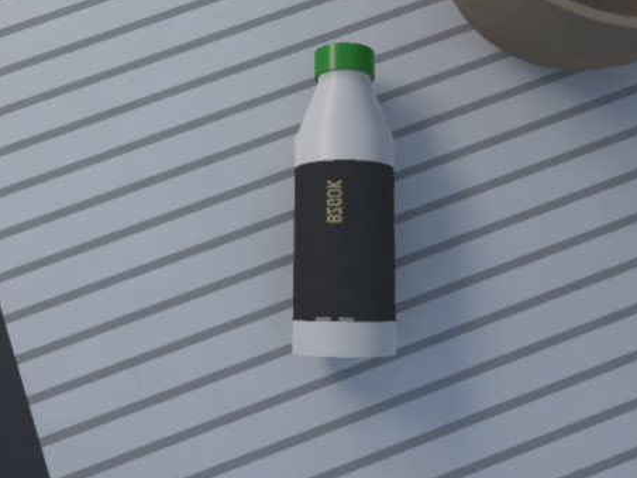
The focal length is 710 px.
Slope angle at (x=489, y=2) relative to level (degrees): 85
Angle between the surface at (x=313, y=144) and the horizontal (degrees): 40
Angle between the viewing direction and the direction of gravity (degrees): 6
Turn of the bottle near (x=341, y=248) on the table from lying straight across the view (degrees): 90
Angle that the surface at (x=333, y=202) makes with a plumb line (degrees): 75
